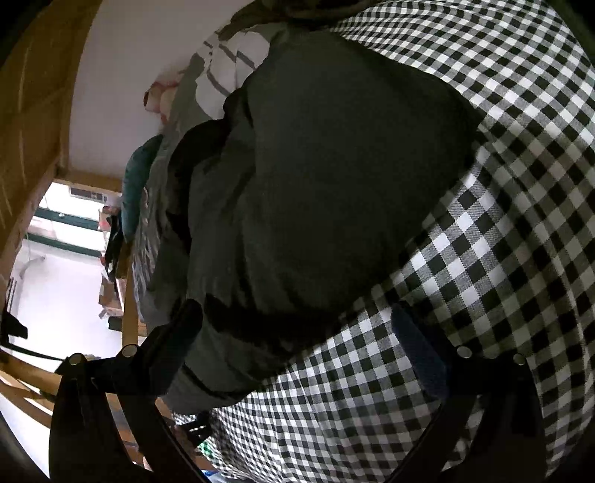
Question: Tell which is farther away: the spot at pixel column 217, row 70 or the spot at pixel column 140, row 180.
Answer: The spot at pixel column 140, row 180.

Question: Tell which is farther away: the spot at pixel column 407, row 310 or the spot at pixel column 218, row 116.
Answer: The spot at pixel column 218, row 116.

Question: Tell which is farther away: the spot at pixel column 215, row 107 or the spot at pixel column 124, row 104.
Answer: The spot at pixel column 124, row 104.

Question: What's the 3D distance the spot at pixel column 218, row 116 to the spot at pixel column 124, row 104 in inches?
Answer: Around 37.6 inches.

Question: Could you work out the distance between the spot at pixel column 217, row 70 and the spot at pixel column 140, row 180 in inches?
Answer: Around 24.9 inches.

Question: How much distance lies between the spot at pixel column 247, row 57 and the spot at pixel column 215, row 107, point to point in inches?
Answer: Around 3.9 inches.

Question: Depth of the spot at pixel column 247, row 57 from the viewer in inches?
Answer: Around 10.3 inches.

